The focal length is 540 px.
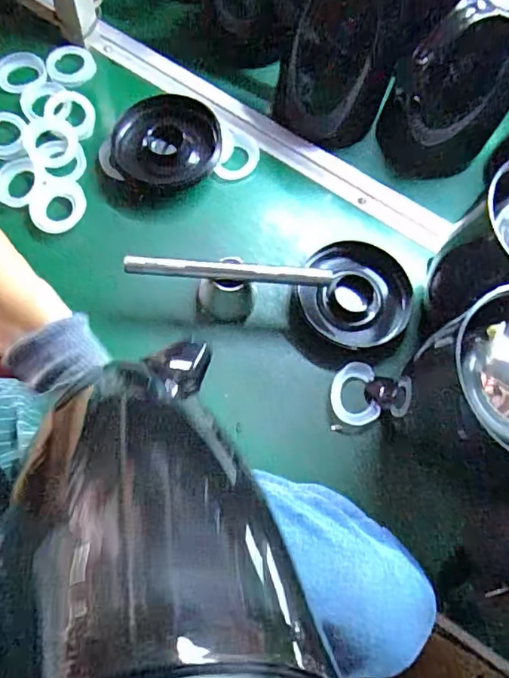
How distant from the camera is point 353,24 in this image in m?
0.56

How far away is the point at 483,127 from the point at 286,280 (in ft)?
1.01

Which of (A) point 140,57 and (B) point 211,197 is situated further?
(A) point 140,57

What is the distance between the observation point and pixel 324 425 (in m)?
0.54

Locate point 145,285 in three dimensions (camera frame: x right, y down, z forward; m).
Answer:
(-0.109, -0.055, 0.525)

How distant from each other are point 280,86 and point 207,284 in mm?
302

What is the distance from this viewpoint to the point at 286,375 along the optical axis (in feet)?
1.83

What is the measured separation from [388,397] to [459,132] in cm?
32.4

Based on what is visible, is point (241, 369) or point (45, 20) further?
point (45, 20)

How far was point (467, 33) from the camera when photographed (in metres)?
0.51

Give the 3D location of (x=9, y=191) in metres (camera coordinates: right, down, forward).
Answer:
(-0.281, -0.170, 0.595)

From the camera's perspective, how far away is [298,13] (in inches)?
23.76

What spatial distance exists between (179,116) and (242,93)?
0.12 meters

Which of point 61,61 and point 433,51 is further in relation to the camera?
point 61,61

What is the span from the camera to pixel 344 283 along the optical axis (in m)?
0.58

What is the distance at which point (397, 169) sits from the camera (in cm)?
68.2

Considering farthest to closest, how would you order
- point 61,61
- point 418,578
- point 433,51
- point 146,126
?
point 61,61 → point 146,126 → point 433,51 → point 418,578

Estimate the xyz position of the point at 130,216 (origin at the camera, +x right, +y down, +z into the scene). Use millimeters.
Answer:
(-140, -138, 587)

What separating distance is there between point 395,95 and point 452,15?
0.11 metres

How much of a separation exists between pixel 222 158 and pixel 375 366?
297 mm

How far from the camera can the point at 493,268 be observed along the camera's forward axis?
0.47 m

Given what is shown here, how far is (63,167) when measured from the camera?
1.992ft

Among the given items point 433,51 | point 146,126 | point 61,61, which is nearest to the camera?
point 433,51
